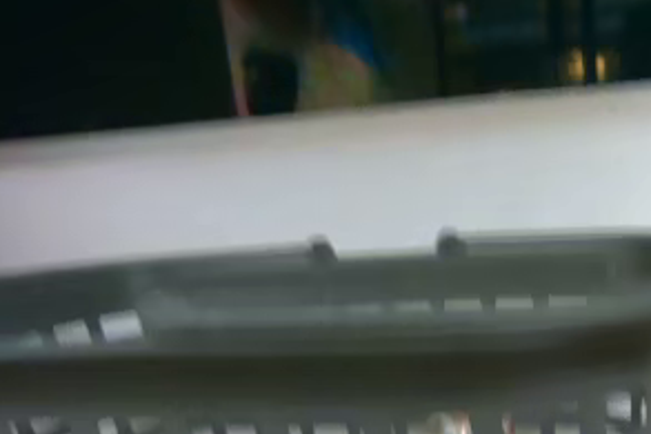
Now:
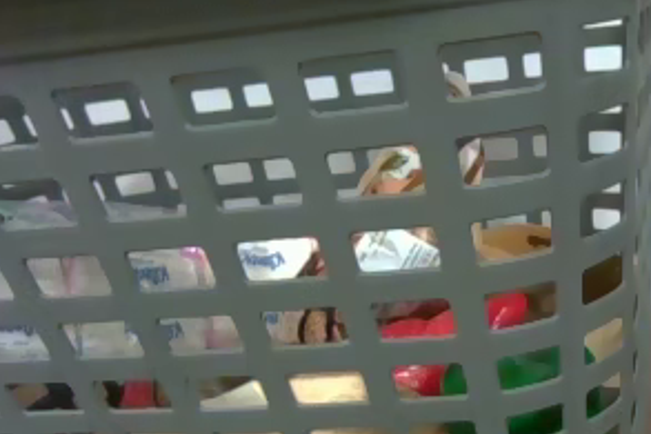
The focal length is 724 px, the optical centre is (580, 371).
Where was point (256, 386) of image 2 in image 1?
out of view
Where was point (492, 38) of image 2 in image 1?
[546, 411]
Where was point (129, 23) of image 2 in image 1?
[269, 386]
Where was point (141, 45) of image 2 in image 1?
[272, 399]
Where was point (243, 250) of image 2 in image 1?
out of view
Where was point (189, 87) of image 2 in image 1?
[301, 424]
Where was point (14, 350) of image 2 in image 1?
out of view
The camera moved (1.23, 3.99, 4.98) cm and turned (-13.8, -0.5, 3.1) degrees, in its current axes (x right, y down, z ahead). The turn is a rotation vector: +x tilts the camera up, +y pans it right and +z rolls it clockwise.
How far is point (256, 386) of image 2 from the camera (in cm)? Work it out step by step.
Same point in image 1: out of view, so can't triangulate
Depth by eye ≈ 25.3 cm
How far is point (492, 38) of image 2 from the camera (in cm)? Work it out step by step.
Same point in image 1: (546, 411)
Lens distortion: small
Without the rotation = (546, 411) rotated by (13.8, 0.5, -3.1) degrees = (549, 237)
Parallax in y = 237 - 38 = 199 px
Pixels from centre = 237 - 371 = -134 px
Depth = (focal length * move down - pixels from centre * move ahead) / parallax = (724 * 3.99 - (-134) * 4.98) / 199 = (2888.76 - (-667.32)) / 199 = 3556.08 / 199 = 17.9 cm
